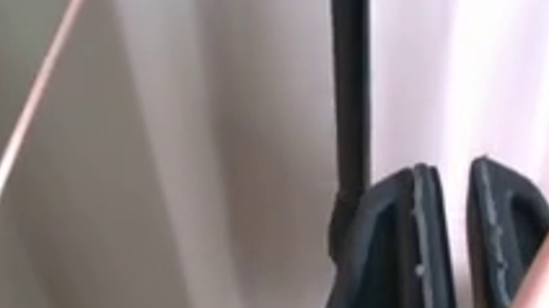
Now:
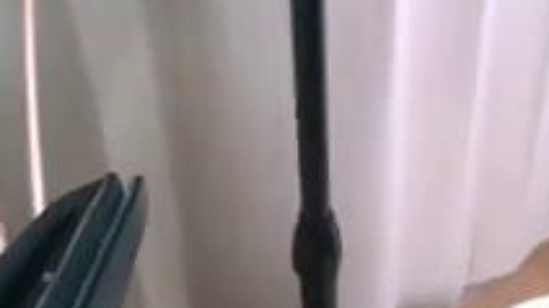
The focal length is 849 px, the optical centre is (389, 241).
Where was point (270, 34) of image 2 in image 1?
out of view
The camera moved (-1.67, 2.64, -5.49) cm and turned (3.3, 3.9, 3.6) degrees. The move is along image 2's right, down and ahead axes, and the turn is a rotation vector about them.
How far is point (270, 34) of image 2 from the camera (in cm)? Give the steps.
Match in image 1: out of view, so can't triangulate
Depth ≈ 85.3 cm
